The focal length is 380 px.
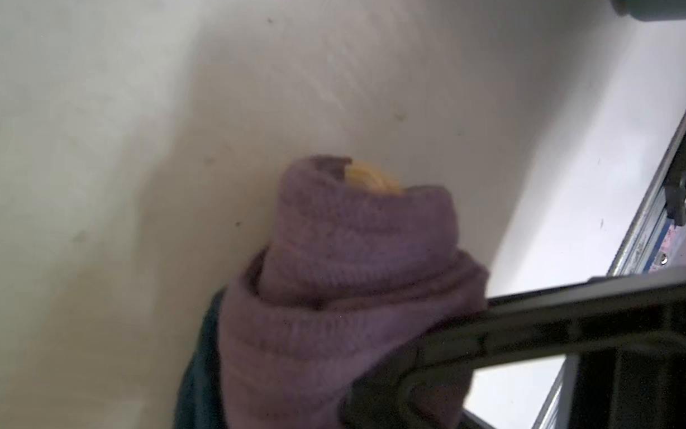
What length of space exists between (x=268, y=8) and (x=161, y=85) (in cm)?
2.6

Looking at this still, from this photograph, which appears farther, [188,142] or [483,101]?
[483,101]

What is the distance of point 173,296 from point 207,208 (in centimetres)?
1.9

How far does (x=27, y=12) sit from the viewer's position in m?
0.059

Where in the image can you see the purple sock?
(341, 299)

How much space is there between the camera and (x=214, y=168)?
7.9 centimetres

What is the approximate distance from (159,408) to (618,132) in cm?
24.0

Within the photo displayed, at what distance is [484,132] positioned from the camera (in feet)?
0.427

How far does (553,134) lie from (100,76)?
0.161m

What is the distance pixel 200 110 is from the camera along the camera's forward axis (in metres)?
0.075

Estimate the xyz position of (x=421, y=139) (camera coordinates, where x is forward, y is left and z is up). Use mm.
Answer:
(112, -23, 20)

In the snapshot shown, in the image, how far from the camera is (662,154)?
0.264 meters

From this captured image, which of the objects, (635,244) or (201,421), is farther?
(635,244)

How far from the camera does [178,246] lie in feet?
0.255

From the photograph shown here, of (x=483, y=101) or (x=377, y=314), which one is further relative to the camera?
(x=483, y=101)

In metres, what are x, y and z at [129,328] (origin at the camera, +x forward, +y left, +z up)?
(0.076, 0.043, -0.022)

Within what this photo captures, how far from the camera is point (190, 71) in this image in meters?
0.072

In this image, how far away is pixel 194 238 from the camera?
7.9 centimetres
